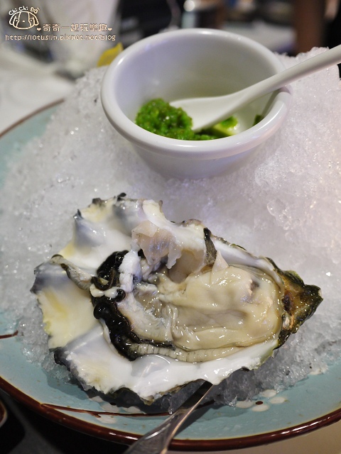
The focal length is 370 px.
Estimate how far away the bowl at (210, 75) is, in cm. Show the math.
Endpoints: (101, 100), (290, 100)
Physical size: about 8.9 cm
Size in pixels = 290 - 101 = 189 px
Depth = focal length * physical size / size in pixels = 370 * 8.9 / 189 = 17.4 cm
